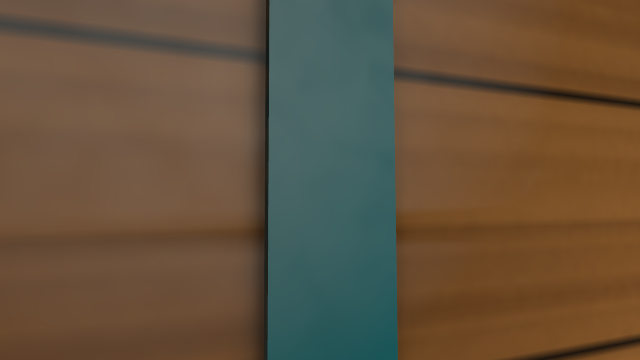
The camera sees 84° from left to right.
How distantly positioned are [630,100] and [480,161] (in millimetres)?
156

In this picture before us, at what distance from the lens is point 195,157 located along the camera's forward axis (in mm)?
173

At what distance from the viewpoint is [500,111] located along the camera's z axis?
0.236 m

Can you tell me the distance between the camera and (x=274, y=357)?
0.558ft

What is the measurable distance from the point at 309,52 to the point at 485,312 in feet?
0.616

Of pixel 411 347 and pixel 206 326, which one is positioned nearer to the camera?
pixel 206 326

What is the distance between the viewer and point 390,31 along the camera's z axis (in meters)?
0.200

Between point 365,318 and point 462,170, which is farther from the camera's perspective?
point 462,170

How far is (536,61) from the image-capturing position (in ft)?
0.816

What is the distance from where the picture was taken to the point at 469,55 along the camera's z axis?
230mm

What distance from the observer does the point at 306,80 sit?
0.183 m

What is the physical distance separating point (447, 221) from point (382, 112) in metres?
0.079

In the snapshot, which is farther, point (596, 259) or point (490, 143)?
point (596, 259)

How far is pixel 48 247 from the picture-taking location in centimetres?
15.2

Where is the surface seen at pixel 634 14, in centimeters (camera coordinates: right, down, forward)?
(25.1, -13.2, 28.6)

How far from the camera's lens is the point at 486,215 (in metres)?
0.228

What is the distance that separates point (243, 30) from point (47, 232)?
0.129 m

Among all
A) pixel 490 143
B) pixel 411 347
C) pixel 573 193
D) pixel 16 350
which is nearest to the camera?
pixel 16 350

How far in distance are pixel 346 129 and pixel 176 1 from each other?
0.104 meters

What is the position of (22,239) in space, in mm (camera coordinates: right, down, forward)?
(-124, 25, 149)

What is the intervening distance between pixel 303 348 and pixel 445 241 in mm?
104

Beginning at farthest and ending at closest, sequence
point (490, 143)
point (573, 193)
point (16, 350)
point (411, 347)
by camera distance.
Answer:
point (573, 193) > point (490, 143) > point (411, 347) > point (16, 350)

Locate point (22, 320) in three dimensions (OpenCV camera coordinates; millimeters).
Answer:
(-123, 58, 148)
